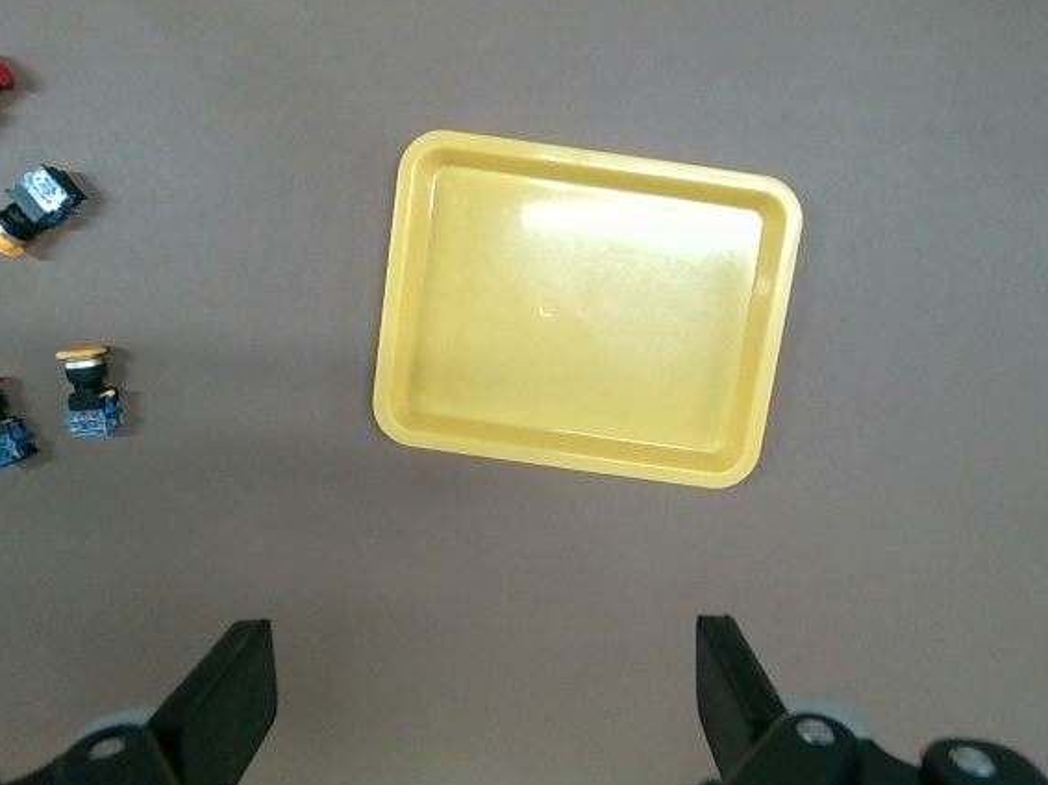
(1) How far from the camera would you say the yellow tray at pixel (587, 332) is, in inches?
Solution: around 24.6 inches
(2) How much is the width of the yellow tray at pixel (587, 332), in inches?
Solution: around 13.1 inches
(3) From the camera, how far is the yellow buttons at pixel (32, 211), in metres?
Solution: around 0.593 metres
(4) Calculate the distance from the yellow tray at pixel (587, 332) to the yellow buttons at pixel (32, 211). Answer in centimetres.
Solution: around 47.7 centimetres
